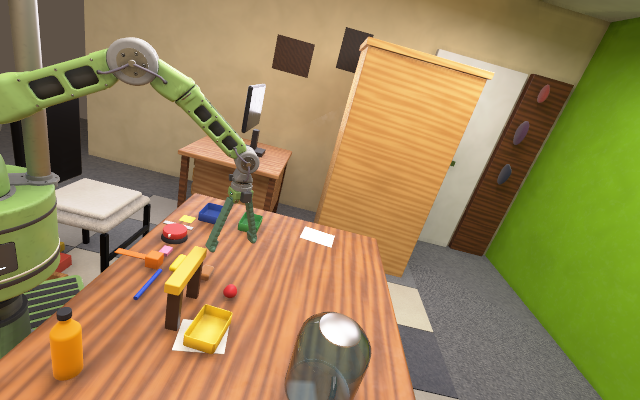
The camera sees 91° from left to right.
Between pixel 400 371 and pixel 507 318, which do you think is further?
pixel 507 318

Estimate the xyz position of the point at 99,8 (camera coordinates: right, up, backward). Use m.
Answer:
(-2.223, 1.931, -3.156)

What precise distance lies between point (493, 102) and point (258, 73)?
8.127ft

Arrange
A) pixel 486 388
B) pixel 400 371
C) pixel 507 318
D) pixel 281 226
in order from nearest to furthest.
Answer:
pixel 400 371 → pixel 281 226 → pixel 486 388 → pixel 507 318

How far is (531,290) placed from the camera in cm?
312.5

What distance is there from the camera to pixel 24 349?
817 mm

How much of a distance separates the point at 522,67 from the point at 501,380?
2.899m

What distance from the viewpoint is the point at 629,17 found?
2780mm

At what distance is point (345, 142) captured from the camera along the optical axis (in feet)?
8.329

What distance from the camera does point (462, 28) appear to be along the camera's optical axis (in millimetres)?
3075

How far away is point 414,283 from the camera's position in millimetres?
2971

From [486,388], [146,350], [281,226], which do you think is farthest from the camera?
[486,388]

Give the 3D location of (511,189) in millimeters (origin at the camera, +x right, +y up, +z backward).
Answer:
(2200, 121, -3595)

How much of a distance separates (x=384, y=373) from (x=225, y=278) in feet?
2.240

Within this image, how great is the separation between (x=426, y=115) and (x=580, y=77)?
6.776ft

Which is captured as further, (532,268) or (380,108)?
(532,268)

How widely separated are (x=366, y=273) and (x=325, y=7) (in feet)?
8.909

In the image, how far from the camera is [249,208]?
109.4 centimetres

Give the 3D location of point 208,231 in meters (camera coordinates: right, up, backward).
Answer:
(-0.544, -0.154, -1.528)

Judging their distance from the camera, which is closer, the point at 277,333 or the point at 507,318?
the point at 277,333

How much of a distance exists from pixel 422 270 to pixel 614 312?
1.460 meters

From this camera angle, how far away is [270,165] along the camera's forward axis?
2.753 m

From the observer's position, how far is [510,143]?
11.158 ft
